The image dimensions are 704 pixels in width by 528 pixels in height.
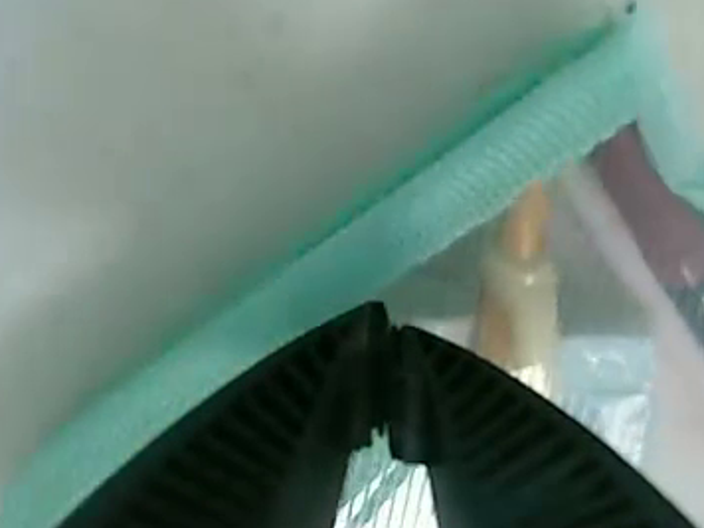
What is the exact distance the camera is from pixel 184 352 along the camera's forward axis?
15.5 cm

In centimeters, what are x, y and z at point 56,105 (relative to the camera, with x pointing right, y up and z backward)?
(-4.6, 2.5, -14.3)

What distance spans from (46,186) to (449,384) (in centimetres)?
7.6

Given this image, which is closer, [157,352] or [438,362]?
[438,362]

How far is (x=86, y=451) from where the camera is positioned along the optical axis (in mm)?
162

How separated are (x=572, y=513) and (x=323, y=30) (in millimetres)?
81

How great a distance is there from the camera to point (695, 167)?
140mm

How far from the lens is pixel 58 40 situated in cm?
13.9

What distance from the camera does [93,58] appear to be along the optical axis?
139 millimetres

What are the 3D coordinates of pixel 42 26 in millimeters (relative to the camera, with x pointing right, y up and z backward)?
(-47, 36, -138)

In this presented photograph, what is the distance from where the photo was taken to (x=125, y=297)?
15.5 centimetres

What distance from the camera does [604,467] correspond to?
0.315ft

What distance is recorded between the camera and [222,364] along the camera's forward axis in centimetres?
15.4

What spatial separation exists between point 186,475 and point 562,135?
76 mm

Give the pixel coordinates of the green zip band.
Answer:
(376, 234)

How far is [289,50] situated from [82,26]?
0.03m
